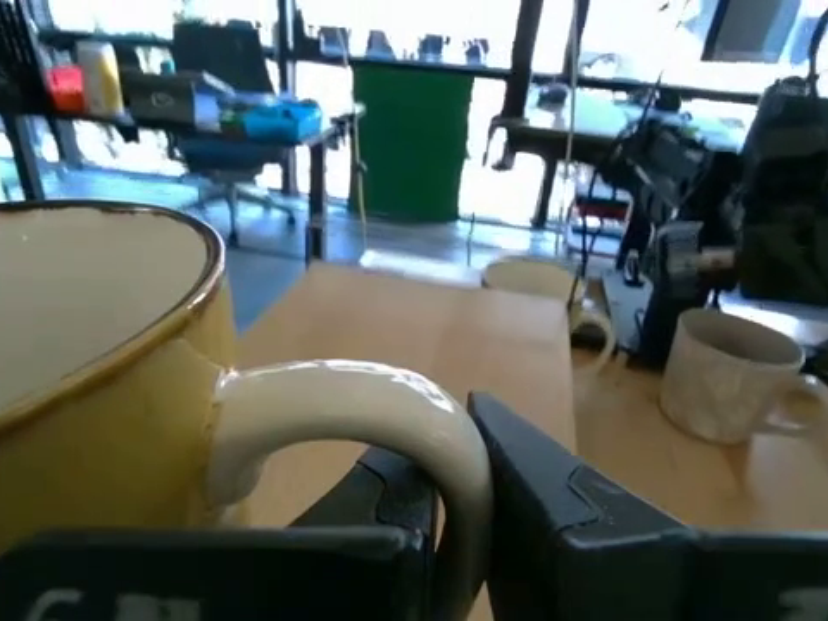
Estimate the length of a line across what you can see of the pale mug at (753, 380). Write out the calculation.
True span ≈ 11.1 cm
Edge pixels: (736, 442), (768, 328)
Apparent span = √((768 − 736)² + (442 − 328)²) = 118 px
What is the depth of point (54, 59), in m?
2.029
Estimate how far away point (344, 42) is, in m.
3.108
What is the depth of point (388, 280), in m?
0.422
